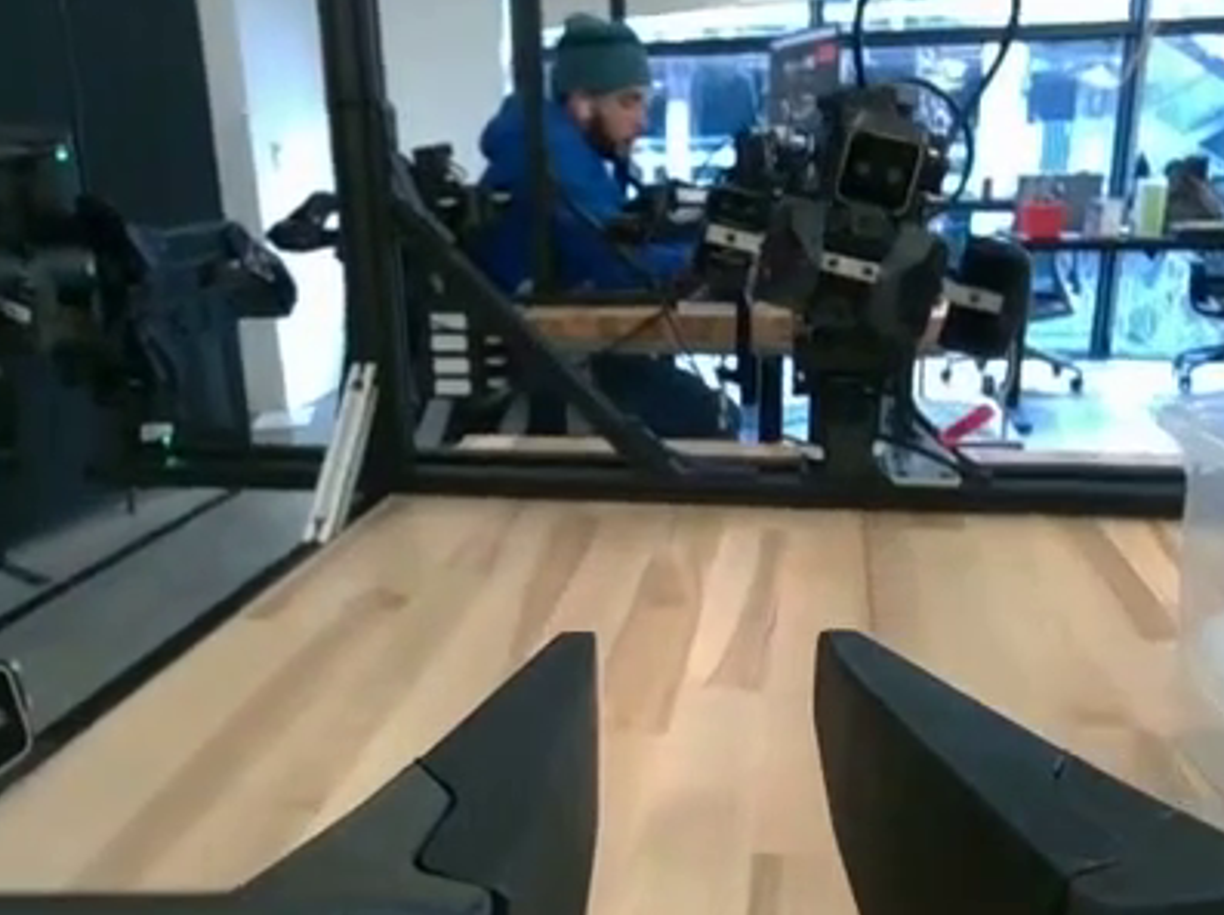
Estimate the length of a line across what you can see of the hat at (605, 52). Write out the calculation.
True size ≈ 16.1 cm
Edges: (557, 56), (646, 50)
Apparent size = √((646 − 557)² + (56 − 50)²) = 89 px
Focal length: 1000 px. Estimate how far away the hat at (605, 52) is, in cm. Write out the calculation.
Distance from the camera = focal length × true size / apparent size = 1000 × 16.1 / 89 = 180.9 cm
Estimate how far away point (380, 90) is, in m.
0.702
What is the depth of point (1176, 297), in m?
3.804
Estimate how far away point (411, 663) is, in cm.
52.8
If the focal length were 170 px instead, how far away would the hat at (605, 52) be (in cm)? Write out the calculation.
Distance from the camera = focal length × true size / apparent size = 170 × 16.1 / 89 = 30.8 cm
